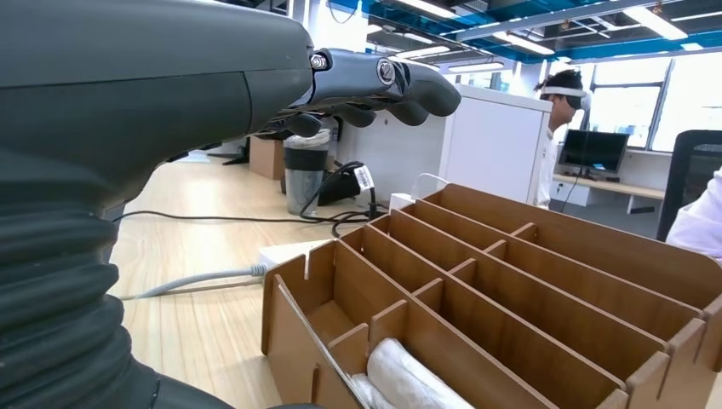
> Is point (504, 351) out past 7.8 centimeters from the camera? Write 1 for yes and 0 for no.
1
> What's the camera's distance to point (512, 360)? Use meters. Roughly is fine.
About 0.17 meters.
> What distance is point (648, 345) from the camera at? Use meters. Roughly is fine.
About 0.14 meters.
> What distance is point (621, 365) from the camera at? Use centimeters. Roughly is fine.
About 15 centimeters.
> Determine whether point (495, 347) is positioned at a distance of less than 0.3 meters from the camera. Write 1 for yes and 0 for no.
1
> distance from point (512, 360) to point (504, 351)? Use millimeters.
About 5 millimeters.
